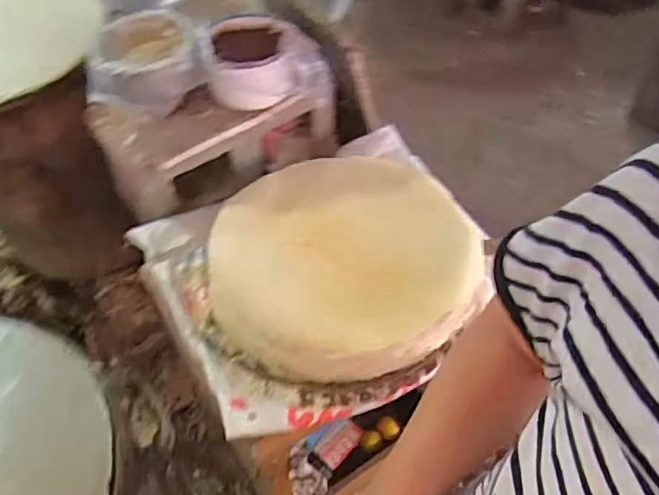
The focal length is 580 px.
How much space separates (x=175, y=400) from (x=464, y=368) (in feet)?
2.98

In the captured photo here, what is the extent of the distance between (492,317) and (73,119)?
0.80 metres

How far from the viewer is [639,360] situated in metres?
0.23

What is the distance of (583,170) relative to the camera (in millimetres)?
1968

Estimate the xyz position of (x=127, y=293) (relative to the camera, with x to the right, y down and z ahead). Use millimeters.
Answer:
(-442, 103, 1275)

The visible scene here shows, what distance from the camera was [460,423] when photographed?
451 mm

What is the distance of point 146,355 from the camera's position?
1.27 meters

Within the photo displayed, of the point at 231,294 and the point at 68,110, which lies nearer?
the point at 231,294

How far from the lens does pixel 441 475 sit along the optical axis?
0.44 metres

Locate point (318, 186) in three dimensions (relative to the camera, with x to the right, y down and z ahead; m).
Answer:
(-0.016, -0.094, 0.903)

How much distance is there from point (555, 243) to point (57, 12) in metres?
0.99

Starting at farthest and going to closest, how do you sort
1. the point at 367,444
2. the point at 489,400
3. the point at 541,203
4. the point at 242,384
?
the point at 541,203 > the point at 367,444 > the point at 242,384 > the point at 489,400

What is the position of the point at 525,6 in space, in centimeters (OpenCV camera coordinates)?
(76.8, -94.0, 229.2)

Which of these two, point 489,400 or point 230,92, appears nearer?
point 489,400

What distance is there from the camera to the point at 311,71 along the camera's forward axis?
0.89 metres

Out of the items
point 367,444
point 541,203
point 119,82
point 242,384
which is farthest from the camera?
point 541,203

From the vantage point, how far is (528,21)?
232.6 cm

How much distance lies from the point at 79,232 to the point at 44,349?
633 millimetres

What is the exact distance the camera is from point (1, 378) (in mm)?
565

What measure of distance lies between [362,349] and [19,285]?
3.002 ft

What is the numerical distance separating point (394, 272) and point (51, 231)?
734mm

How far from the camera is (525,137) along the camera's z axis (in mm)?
2095

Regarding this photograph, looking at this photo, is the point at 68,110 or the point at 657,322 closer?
the point at 657,322
